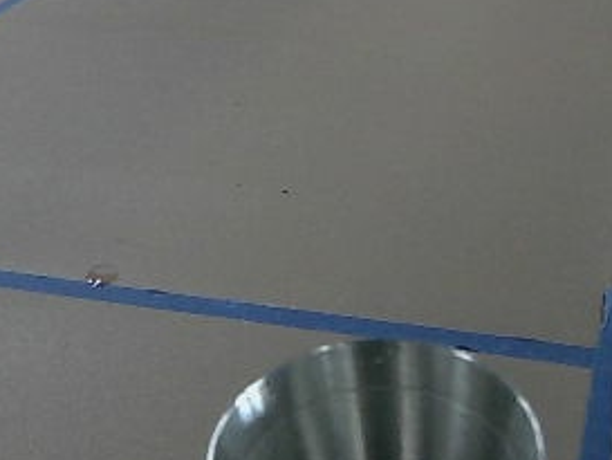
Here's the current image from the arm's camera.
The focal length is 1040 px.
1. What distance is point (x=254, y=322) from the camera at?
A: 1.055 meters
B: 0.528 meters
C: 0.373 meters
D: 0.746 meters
C
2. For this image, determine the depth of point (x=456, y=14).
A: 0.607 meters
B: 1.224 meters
A
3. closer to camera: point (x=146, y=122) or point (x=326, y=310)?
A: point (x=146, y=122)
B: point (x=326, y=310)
B
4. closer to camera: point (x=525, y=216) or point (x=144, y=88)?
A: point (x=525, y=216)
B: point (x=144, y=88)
A
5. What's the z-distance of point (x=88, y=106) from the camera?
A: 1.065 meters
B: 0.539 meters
B
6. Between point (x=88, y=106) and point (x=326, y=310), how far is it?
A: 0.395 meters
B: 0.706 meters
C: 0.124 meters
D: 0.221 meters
D
